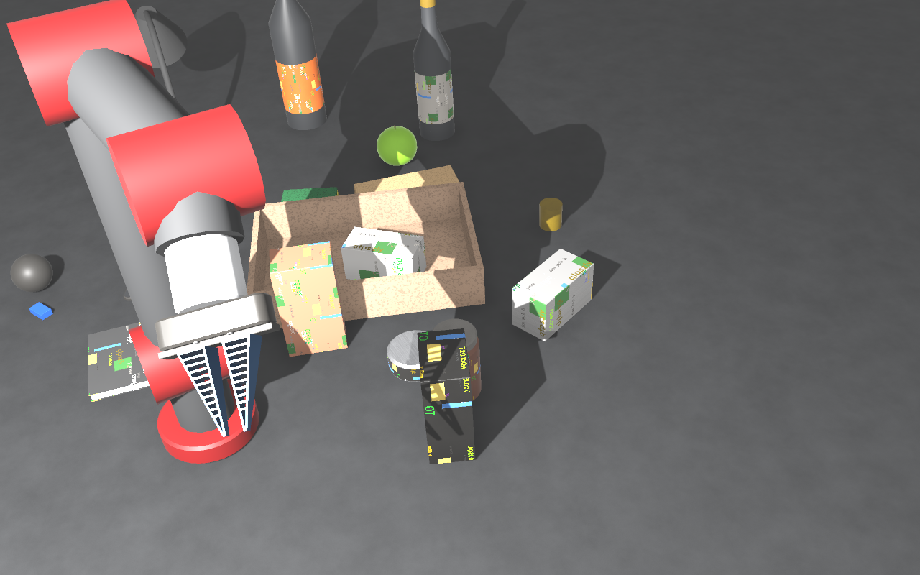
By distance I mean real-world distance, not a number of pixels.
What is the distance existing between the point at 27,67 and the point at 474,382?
69.7 centimetres

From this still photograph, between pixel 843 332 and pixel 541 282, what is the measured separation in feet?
1.56

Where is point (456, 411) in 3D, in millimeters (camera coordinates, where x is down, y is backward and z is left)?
(161, -1135, 4)

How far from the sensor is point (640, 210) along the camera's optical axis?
163.4 cm

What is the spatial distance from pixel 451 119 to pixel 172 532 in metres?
1.05

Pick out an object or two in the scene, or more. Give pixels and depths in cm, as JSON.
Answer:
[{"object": "cylinder", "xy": [550, 214], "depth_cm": 157.5}, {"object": "ball", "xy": [31, 272], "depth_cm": 149.3}]

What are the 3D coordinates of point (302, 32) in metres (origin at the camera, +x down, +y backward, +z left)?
(-0.526, -1.800, 0.324)

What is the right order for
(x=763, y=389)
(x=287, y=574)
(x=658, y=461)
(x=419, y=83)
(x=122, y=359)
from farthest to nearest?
1. (x=419, y=83)
2. (x=122, y=359)
3. (x=763, y=389)
4. (x=658, y=461)
5. (x=287, y=574)

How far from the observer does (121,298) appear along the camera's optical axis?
1.51 metres

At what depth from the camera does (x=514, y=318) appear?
1.40 meters

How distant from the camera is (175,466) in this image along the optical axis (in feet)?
4.00

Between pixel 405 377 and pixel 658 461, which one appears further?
pixel 405 377

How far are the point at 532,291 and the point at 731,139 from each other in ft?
2.36

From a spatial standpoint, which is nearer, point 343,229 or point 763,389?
point 763,389

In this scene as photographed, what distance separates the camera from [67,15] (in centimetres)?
86.6

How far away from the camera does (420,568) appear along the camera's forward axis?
1075 millimetres

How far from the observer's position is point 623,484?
3.797 ft

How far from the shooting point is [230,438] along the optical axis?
1.21 m
